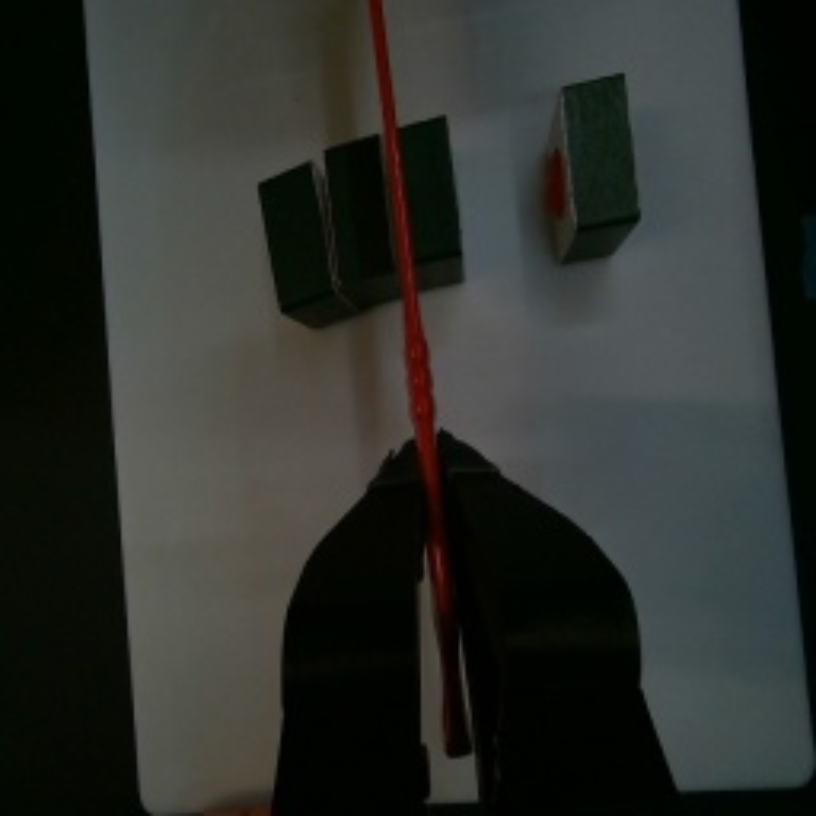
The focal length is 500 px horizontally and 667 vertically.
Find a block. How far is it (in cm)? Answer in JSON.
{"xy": [310, 291], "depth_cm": 17.0}
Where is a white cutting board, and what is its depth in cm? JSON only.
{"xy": [632, 393], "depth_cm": 18.8}
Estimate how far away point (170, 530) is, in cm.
21.6
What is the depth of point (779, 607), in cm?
18.0
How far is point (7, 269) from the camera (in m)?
0.230
